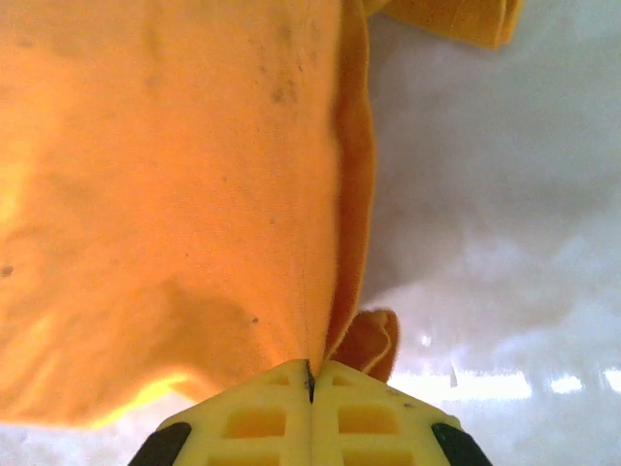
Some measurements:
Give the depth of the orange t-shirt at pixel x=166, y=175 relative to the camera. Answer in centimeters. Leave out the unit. 16.1
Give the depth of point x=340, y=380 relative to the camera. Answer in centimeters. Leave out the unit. 8.1
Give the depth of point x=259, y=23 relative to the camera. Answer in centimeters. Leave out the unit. 13.0
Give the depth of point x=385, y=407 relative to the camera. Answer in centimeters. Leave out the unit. 7.0
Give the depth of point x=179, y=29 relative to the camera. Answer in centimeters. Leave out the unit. 14.1
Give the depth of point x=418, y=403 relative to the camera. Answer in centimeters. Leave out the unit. 7.0
